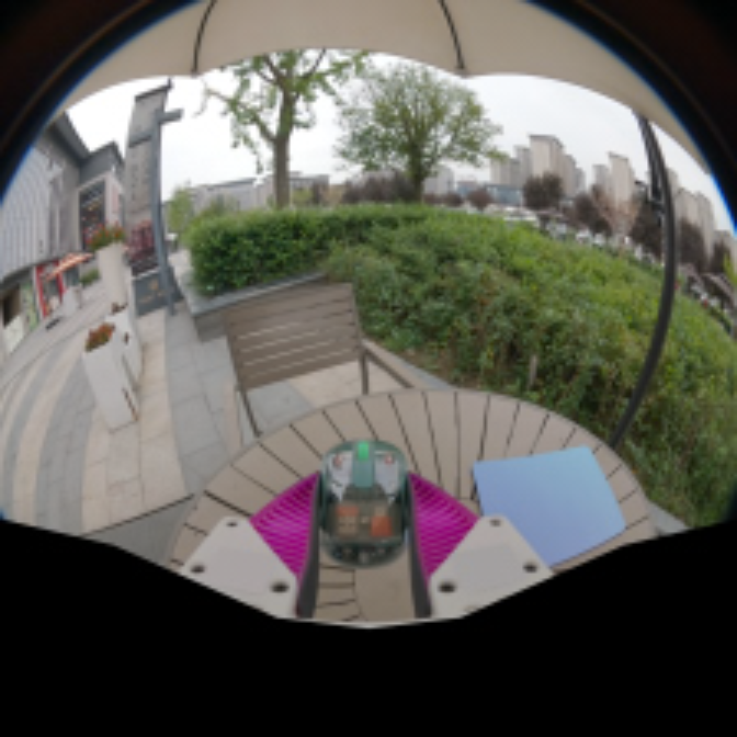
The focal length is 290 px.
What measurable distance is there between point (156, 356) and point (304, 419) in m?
2.951

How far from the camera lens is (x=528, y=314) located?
1639mm

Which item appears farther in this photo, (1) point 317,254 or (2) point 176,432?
(1) point 317,254

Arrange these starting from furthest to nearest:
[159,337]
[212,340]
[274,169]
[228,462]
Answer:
[274,169], [159,337], [212,340], [228,462]

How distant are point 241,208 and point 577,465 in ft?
18.077

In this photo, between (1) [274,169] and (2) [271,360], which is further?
(1) [274,169]

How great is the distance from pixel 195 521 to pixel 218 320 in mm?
2867

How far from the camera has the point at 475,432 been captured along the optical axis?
1.645ft

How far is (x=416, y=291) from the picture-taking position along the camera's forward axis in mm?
2319

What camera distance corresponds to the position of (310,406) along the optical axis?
6.025 ft

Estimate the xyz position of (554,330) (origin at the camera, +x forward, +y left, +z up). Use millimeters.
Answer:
(1428, -1089, 216)

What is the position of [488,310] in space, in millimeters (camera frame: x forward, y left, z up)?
(1757, -786, 372)

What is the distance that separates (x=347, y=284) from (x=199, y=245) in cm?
248.2

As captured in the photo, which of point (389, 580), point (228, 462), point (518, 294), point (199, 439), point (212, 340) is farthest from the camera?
point (212, 340)

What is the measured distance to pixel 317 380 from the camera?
2104 millimetres

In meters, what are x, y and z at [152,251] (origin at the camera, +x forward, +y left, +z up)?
(3.421, 3.566, 1.911)

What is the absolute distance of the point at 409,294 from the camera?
7.764ft

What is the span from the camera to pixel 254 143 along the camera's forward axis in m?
3.660

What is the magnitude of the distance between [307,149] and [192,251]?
9.954 ft

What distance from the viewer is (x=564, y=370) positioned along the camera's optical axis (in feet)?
4.459

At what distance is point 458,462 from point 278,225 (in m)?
3.277

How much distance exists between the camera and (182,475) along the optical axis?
4.201 feet

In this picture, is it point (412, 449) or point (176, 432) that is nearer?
point (412, 449)
